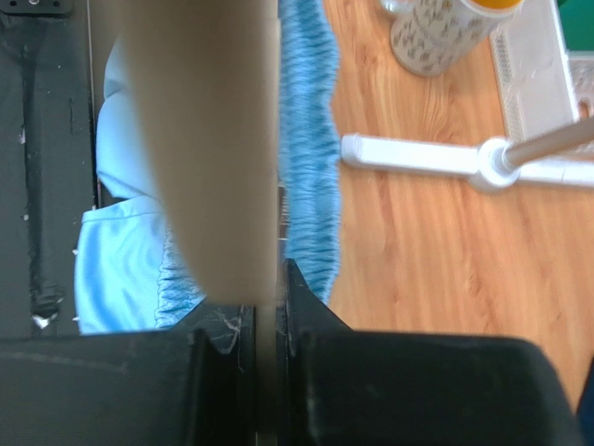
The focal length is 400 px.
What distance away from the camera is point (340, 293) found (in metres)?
0.425

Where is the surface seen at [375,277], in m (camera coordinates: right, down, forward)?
(0.084, 0.058, 0.437)

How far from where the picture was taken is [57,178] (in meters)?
0.372

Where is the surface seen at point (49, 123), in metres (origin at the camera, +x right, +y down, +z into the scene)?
(-0.246, -0.099, 0.377)

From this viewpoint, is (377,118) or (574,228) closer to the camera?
(377,118)

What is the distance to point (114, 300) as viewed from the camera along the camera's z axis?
35.2 cm

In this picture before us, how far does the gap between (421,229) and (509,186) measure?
0.131 metres

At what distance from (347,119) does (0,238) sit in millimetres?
373

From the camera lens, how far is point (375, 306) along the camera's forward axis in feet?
1.419

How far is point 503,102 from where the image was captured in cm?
50.3

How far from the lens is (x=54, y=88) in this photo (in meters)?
0.384

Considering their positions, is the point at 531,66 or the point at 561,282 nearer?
the point at 531,66

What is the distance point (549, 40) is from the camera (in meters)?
0.436

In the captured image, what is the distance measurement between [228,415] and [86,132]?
40.6 centimetres

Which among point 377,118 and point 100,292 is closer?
point 100,292

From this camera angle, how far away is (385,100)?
0.471 m

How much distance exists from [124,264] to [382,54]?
0.373 metres
